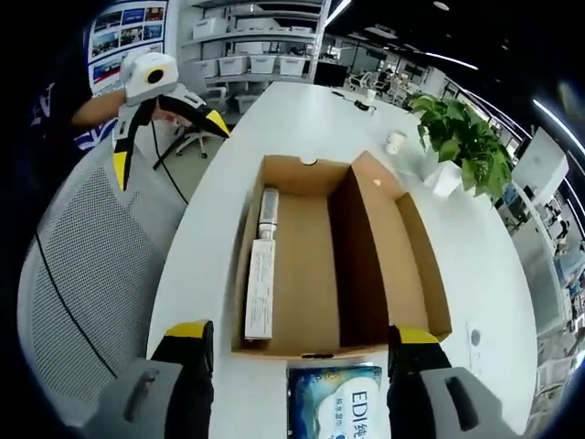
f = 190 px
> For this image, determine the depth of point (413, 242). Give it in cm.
It's roughly 32.4 centimetres from the lens.
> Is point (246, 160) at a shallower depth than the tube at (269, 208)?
No
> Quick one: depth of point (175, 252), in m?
About 0.270 metres from the camera.
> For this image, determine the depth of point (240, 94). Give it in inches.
Roughly 72.8 inches.
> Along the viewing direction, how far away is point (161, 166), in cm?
It's about 152.1 centimetres away.
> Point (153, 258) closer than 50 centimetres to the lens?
Yes
